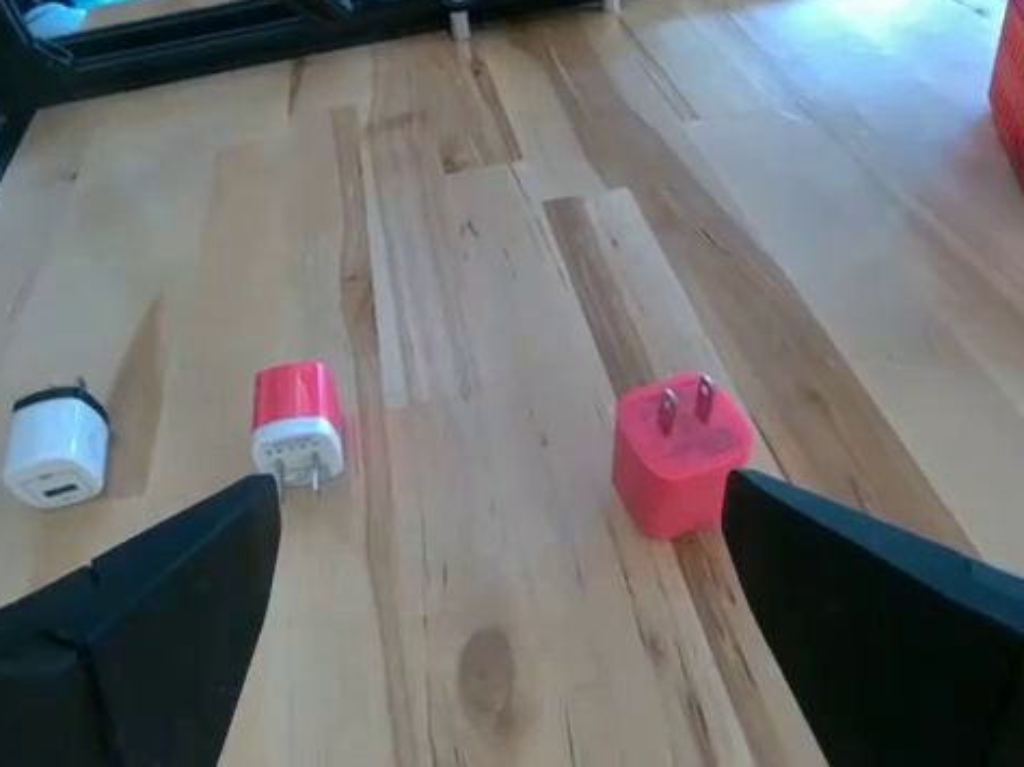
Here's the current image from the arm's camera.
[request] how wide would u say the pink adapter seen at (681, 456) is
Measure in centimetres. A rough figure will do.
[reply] 4 centimetres
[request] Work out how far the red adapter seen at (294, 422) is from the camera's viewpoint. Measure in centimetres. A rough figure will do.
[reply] 24 centimetres
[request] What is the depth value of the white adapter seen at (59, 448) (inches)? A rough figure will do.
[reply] 10 inches
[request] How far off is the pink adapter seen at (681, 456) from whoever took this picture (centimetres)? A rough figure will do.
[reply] 20 centimetres
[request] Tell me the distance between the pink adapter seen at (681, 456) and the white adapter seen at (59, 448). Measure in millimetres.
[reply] 212 millimetres
